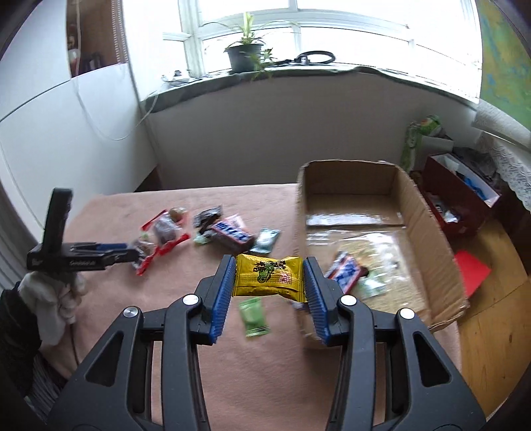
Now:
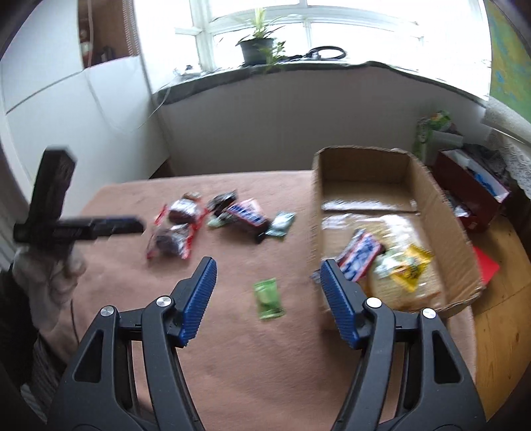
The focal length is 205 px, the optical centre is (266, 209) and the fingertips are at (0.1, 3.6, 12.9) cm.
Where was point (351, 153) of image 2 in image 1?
[337, 166]
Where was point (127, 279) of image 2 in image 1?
[117, 296]
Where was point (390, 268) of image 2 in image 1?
[372, 288]
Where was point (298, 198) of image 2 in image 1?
[283, 213]
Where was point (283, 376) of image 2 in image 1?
[268, 391]
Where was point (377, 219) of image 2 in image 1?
[361, 238]
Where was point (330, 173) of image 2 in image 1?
[315, 187]
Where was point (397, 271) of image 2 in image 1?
[379, 292]
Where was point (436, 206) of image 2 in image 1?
[422, 221]
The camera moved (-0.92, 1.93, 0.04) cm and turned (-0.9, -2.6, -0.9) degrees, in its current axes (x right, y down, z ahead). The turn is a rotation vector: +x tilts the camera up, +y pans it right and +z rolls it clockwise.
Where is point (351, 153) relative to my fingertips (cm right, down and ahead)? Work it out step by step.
Match in image 1: (337, 166)
Lens distortion: too large to triangulate
Estimated depth: about 30.5 cm
Right of the camera: about 13.9 cm
Down from the camera: about -9.2 cm
From the fingertips = (right, down, depth) - fingertips = (13.9, -9.2, 30.5) - (0.1, 3.6, 12.9) = (13.8, -12.8, 17.6) cm
Would closing now pinch that exact spot? no
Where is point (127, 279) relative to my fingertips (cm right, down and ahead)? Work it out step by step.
Match in image 1: (117, 296)
Lens distortion: too large to triangulate
Estimated depth: about 23.5 cm
Right of the camera: about -20.3 cm
Down from the camera: about 10.3 cm
From the fingertips = (right, down, depth) - fingertips = (-20.3, 10.3, 23.5) - (0.1, 3.6, 12.9) = (-20.4, 6.7, 10.6) cm
Would closing now pinch that exact spot? no
